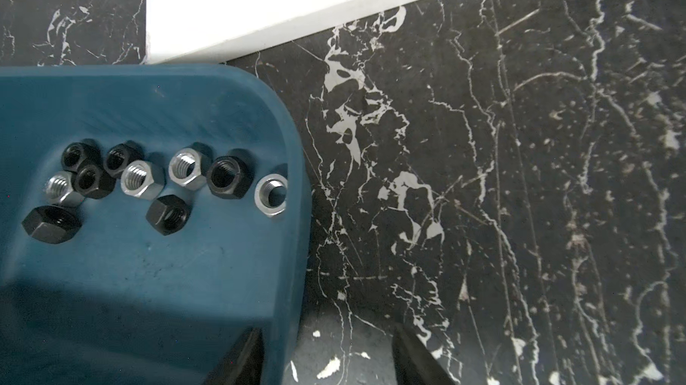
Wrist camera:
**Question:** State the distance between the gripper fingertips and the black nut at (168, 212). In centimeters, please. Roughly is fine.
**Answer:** 13 centimeters

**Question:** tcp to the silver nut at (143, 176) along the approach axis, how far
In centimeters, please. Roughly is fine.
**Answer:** 10 centimeters

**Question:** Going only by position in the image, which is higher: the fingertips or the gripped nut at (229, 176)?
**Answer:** the gripped nut at (229, 176)

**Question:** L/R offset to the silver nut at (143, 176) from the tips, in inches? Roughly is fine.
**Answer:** 5 inches to the left

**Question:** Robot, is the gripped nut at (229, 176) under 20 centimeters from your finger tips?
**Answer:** yes

